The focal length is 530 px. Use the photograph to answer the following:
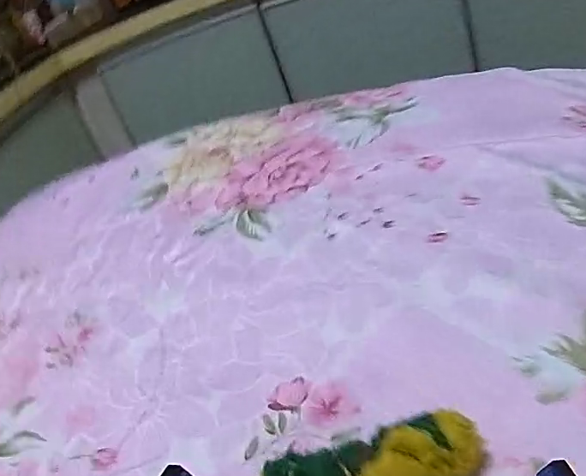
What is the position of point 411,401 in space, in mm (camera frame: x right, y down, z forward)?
(42, 58, 178)

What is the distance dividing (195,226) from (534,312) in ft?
0.697

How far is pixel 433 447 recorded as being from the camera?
13.5 cm

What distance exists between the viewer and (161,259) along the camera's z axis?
314mm

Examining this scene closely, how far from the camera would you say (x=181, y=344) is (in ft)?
0.815

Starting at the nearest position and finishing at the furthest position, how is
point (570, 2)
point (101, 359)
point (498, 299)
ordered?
point (498, 299) → point (101, 359) → point (570, 2)

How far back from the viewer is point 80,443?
0.219 meters

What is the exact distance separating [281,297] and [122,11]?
1.329 meters

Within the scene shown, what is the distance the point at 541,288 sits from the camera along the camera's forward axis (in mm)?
193

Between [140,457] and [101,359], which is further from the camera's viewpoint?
[101,359]

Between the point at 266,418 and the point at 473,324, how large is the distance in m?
0.088

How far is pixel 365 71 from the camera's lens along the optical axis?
3.206 ft

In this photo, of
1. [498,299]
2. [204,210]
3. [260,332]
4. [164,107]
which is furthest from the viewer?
[164,107]

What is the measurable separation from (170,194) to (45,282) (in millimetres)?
109

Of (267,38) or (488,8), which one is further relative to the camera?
(267,38)

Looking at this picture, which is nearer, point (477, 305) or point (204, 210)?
point (477, 305)

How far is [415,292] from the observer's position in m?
0.219

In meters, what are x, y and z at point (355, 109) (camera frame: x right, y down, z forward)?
(0.044, -0.098, 0.388)

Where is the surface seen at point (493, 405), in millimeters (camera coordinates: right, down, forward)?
(68, 56, 163)

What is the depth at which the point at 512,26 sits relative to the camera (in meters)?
0.877

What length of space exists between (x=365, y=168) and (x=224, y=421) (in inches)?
6.95

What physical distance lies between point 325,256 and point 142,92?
3.014ft

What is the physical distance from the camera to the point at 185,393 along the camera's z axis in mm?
222
